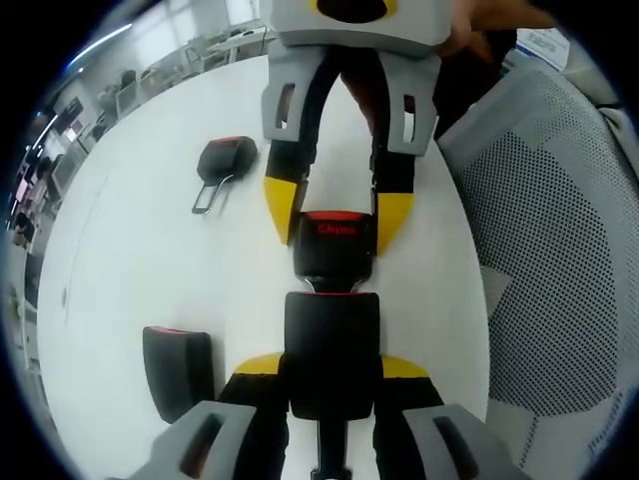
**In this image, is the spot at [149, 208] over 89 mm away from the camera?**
yes

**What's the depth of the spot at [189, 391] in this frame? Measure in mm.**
approx. 94 mm

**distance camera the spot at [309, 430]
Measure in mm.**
approx. 107 mm

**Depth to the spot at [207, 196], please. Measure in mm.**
approx. 172 mm

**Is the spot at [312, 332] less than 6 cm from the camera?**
no

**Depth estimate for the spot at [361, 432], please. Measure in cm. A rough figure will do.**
approx. 10 cm

